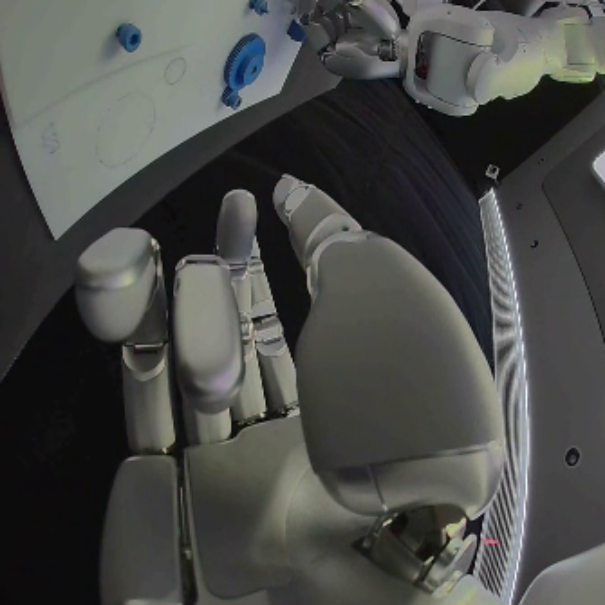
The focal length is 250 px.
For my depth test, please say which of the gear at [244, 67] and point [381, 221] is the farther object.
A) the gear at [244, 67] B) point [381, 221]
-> B
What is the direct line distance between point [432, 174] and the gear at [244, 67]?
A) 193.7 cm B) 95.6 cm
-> A
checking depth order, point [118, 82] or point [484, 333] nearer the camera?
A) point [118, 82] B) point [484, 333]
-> A
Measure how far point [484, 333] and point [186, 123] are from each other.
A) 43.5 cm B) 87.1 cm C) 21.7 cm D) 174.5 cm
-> D
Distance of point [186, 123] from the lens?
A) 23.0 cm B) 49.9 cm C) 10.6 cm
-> A
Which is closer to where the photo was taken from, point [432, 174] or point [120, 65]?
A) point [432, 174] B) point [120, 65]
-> B
